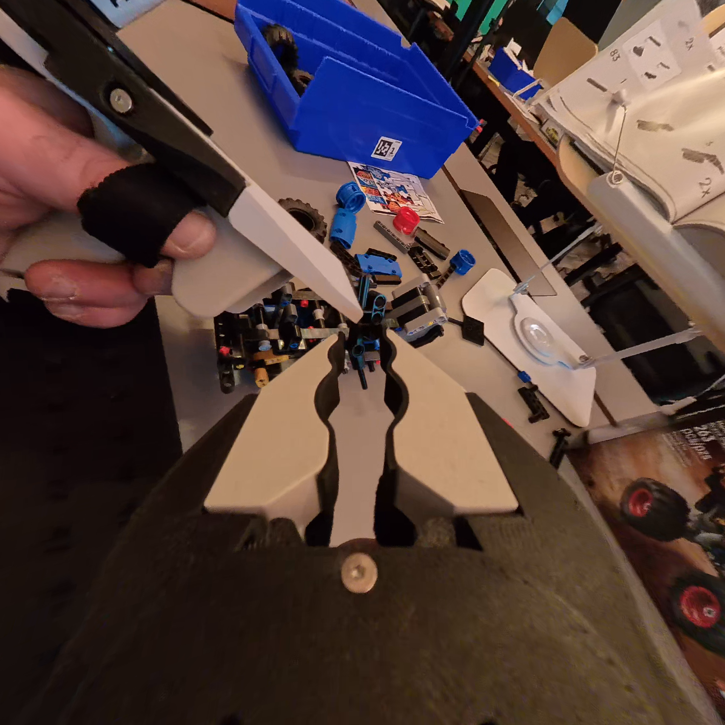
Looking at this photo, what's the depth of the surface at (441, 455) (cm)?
7.5 cm
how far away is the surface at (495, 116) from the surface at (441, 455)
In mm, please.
2690 mm
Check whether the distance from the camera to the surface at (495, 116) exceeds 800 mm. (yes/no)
Yes
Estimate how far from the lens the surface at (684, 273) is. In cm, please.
27.1 cm
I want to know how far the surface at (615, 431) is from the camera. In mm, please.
324 mm
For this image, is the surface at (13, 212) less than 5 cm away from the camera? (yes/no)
No
